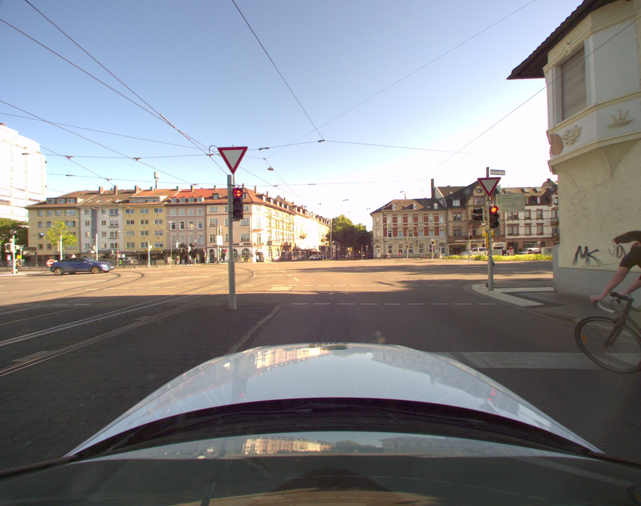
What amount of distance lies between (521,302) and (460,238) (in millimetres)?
56938

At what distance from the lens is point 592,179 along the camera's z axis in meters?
6.55

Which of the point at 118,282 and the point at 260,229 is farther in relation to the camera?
the point at 260,229

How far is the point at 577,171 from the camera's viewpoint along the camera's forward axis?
6808 millimetres

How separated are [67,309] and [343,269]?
1593cm

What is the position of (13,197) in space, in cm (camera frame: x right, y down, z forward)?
(-9734, -1666, 7503)

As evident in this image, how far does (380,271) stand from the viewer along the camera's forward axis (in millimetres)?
17828

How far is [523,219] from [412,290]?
65.3 meters

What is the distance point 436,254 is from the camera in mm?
57051

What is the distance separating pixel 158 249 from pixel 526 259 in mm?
70921

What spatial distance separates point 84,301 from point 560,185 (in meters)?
15.7

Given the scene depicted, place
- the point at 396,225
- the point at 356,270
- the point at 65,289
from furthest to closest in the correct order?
1. the point at 396,225
2. the point at 356,270
3. the point at 65,289

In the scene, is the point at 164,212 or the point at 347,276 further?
the point at 164,212

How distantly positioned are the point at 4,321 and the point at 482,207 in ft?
45.8

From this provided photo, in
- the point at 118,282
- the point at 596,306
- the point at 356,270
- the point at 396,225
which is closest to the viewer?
the point at 596,306

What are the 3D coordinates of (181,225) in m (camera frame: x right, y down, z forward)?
(-35.33, -6.41, 58.95)

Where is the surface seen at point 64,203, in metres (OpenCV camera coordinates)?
(-64.54, -11.66, 59.44)

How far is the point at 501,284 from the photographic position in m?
10.0

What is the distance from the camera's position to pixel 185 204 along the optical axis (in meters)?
57.9

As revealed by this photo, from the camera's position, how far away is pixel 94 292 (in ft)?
32.4

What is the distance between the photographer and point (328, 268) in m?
21.3

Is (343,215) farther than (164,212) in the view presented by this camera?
Yes

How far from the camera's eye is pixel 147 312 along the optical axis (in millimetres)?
6011
